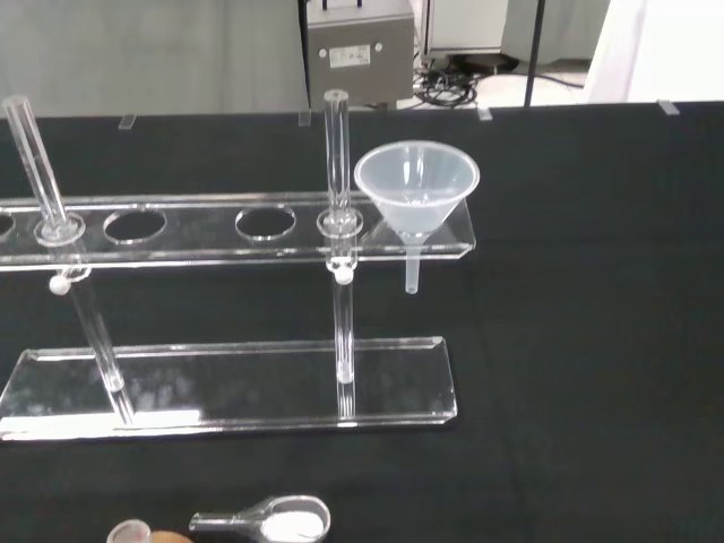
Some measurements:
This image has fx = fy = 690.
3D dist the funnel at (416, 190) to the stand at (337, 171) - 74 millimetres
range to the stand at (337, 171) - 490 millimetres
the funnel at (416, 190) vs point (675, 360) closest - The funnel at (416, 190)
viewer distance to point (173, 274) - 760 millimetres
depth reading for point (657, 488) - 562 millimetres
